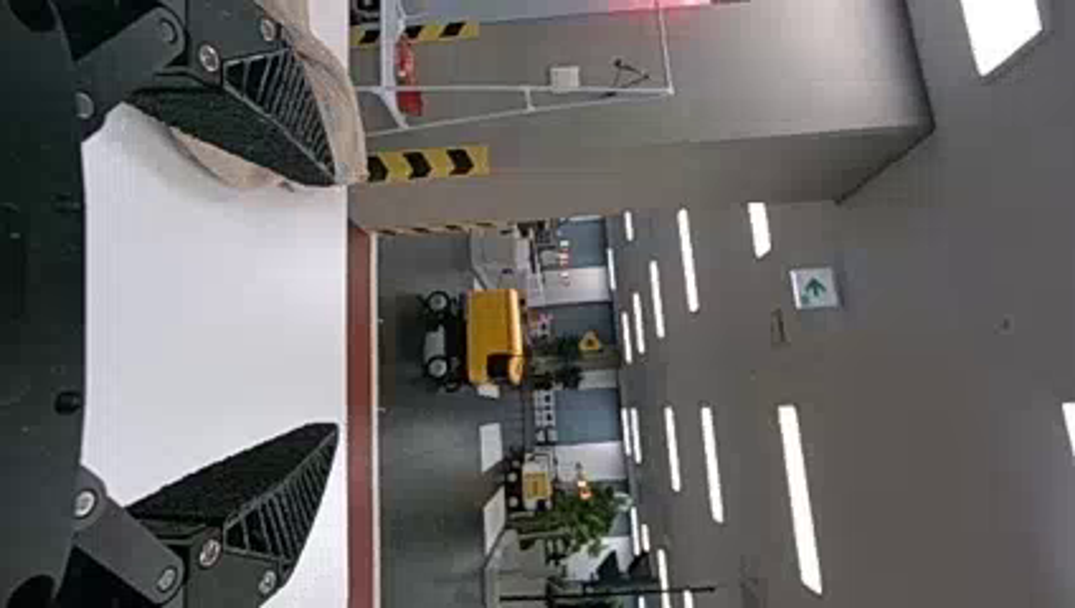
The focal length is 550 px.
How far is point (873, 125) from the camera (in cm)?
229.9
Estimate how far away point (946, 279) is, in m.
2.292
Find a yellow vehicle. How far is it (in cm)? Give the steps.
Position in the image: (495, 317)
Edges: (495, 290), (495, 381)
Apparent size = 381 - 290 = 91 px
Actual size: about 71.8 cm
Depth = focal length * actual size / apparent size = 550 * 71.8 / 91 = 434.0 cm
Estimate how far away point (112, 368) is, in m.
0.333
